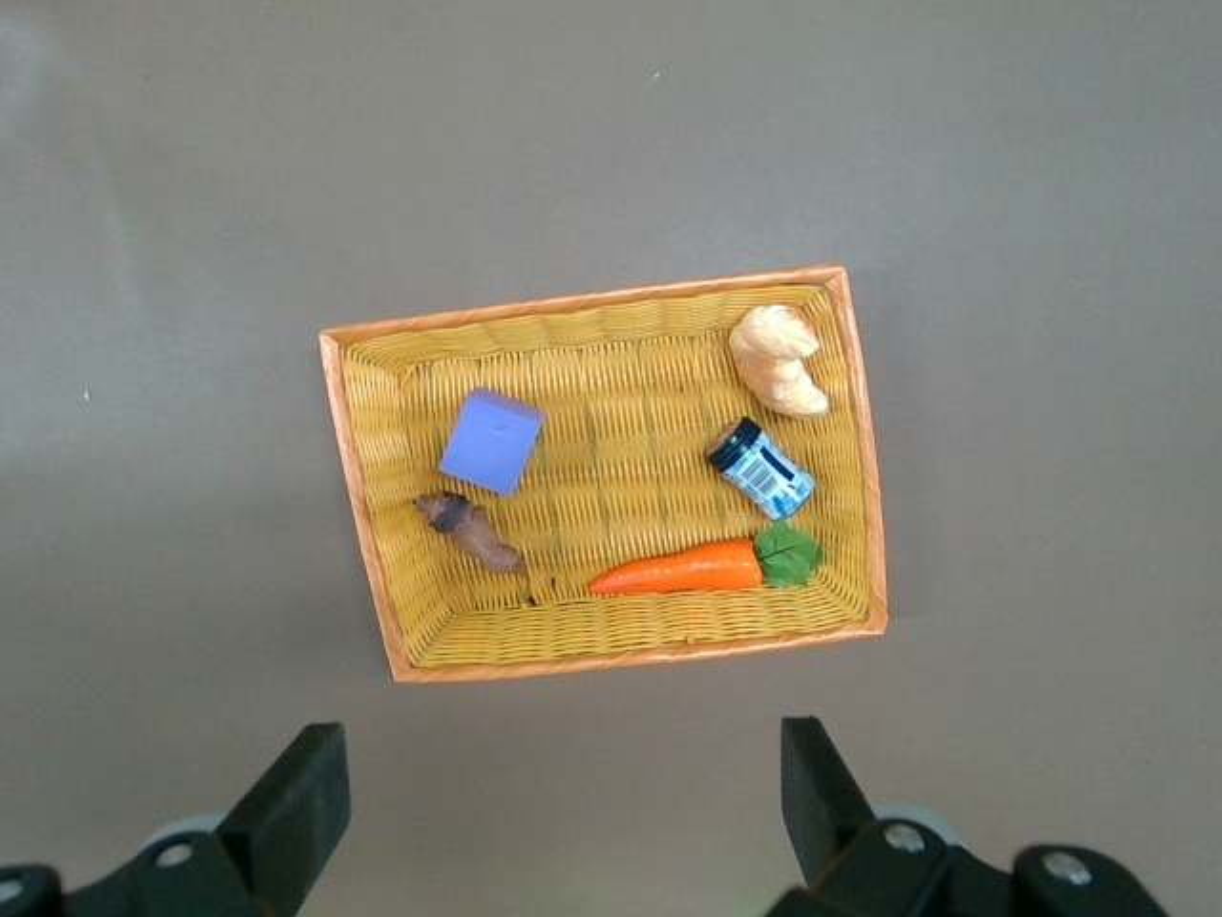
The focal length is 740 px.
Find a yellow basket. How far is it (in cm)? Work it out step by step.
Location: (631, 373)
Edges: (354, 513), (873, 447)
Size in pixels = sqrt((873 - 354)^2 + (513 - 447)^2) = 523 px
Real size ≈ 39.2 cm
Distance from the camera = focal length * real size / size in pixels = 740 * 39.2 / 523 = 55.5 cm
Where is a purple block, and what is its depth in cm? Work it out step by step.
Location: (499, 428)
Edges: (475, 484), (509, 397)
Size in pixels = sqrt((509 - 475)^2 + (484 - 397)^2) = 93 px
Real size ≈ 7.1 cm
Distance from the camera = focal length * real size / size in pixels = 740 * 7.1 / 93 = 56.5 cm
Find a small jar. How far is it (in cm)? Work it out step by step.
Location: (745, 453)
Edges: (722, 433), (800, 506)
Size in pixels = sqrt((800 - 722)^2 + (506 - 433)^2) = 107 px
Real size ≈ 8.2 cm
Distance from the camera = focal length * real size / size in pixels = 740 * 8.2 / 107 = 56.7 cm
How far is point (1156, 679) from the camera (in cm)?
63.2
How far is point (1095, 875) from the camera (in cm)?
9.2
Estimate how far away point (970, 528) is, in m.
0.62
